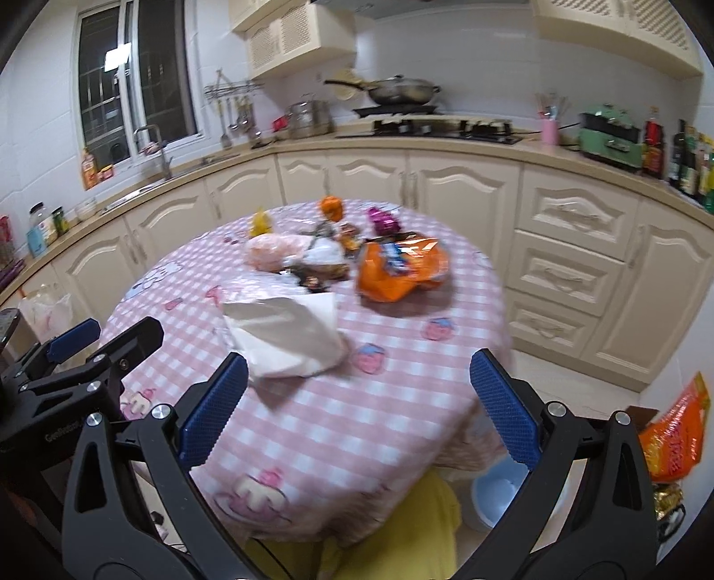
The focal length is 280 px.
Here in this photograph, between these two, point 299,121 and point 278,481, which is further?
point 299,121

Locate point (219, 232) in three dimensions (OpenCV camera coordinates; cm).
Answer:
(-29.0, -8.7, 51.7)

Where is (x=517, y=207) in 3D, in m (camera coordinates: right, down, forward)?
(0.495, -0.210, 0.740)

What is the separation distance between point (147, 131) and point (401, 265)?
1.855 meters

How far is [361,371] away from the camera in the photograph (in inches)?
8.11

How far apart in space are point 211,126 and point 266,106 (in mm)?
463

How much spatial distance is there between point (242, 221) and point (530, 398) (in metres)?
0.587

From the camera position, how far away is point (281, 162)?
1355 millimetres

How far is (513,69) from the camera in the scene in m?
0.857

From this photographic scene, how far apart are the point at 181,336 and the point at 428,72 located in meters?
1.535

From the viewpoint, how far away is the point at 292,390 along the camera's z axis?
19.6 cm

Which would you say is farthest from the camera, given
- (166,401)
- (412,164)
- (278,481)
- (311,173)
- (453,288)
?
(311,173)

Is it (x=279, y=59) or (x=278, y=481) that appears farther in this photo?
(x=279, y=59)

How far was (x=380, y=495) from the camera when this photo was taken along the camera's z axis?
0.144m

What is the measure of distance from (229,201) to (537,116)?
1546 millimetres

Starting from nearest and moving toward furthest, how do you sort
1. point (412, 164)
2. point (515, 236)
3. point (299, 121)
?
1. point (515, 236)
2. point (412, 164)
3. point (299, 121)

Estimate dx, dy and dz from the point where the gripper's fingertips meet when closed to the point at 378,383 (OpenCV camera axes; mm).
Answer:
(14, 45, 66)

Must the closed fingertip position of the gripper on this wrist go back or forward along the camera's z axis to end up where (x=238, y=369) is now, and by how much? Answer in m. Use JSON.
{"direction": "back", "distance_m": 0.025}

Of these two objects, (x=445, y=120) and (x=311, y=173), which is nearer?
(x=445, y=120)

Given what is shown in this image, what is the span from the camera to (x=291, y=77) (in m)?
1.686

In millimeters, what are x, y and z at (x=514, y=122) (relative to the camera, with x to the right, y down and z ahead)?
(737, -718, 1007)

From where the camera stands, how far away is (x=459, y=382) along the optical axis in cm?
18.5

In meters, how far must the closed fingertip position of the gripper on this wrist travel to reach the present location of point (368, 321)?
0.126

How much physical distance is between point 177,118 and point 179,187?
2.785ft

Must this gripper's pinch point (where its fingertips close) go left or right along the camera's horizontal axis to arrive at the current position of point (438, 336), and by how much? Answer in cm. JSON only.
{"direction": "right", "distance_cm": 6.7}

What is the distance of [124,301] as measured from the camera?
0.330m

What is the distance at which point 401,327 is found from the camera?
9.58 inches
